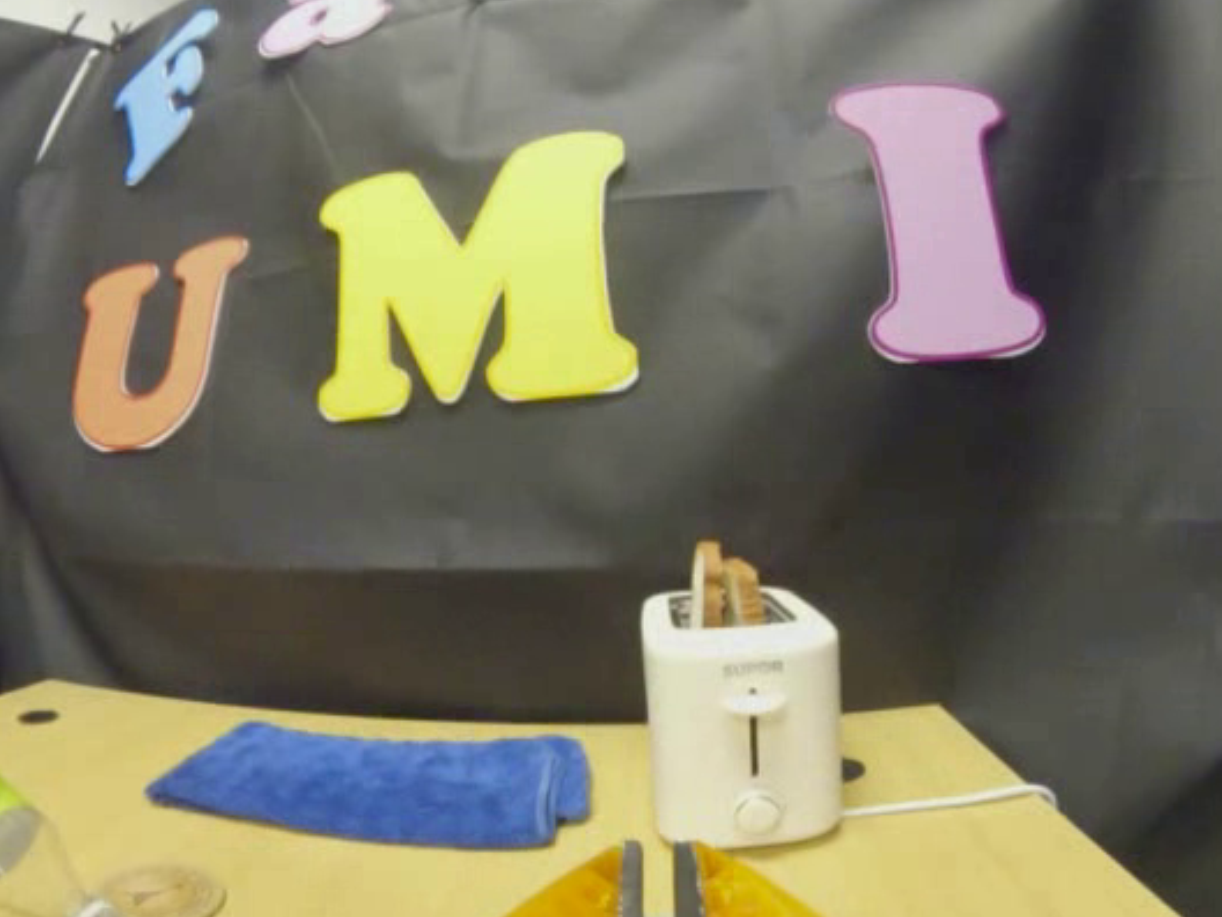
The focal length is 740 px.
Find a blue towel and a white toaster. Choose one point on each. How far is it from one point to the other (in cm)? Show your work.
Blue towel: pixel (447, 793), depth ≈ 49.1 cm
White toaster: pixel (746, 681), depth ≈ 40.7 cm
Gap in the image plane ≈ 23.8 cm
Depth gap = 49.1 - 40.7 = 8.4 cm
Straight-line distance = √(gap in the image plane² + depth gap²) = √(23.8² + 8.4²) = 25.2 cm
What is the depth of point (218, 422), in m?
0.707
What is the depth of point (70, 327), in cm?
76.5
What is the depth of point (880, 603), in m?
0.621
